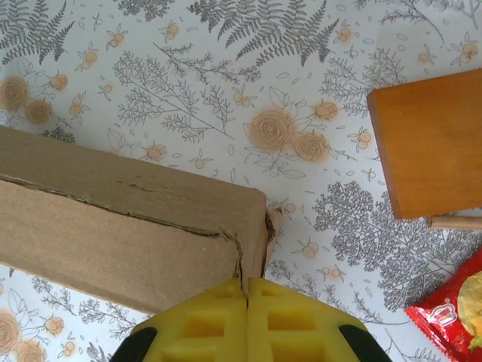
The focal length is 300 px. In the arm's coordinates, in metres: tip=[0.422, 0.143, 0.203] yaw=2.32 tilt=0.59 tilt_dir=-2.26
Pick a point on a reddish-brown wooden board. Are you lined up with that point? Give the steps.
Reddish-brown wooden board: at (429, 147)
Going straight down, the gripper lands at: (261, 247)
Gap right in the image ≈ 0.150 m
Gap up in the image ≈ 0.087 m
Image right, in the arm's axes = (cos(yaw), sin(yaw)) = (cos(2.32), sin(2.32)) = (-0.681, 0.732)
Image up, in the arm's axes = (-sin(yaw), cos(yaw)) = (-0.732, -0.681)
Move = gap right × image right + gap up × image up = 0.150 × (-0.681, 0.732) + 0.087 × (-0.732, -0.681) = (-0.166, 0.051) m
Target = tip + move = (0.422, 0.143) + (-0.166, 0.051) = (0.256, 0.194) m
Length of the move = √((-0.166)² + 0.051²) = 0.174 m
Lined up (within 0.02 m)? 0.174 ≥ 0.02, so no
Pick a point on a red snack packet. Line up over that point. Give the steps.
Red snack packet: at (456, 317)
Going straight down, the gripper lands at: (261, 247)
Gap right in the image ≈ 0.160 m
Gap up in the image ≈ -0.057 m
Image right, in the arm's axes = (cos(yaw), sin(yaw)) = (cos(2.32), sin(2.32)) = (-0.681, 0.732)
Image up, in the arm's axes = (-sin(yaw), cos(yaw)) = (-0.732, -0.681)
Move = gap right × image right + gap up × image up = 0.160 × (-0.681, 0.732) + (-0.057) × (-0.732, -0.681) = (-0.067, 0.156) m
Target = tip + move = (0.422, 0.143) + (-0.067, 0.156) = (0.355, 0.299) m
Length of the move = √((-0.067)² + 0.156²) = 0.170 m
Already lined up (within 0.02 m)? 0.170 ≥ 0.02, so no
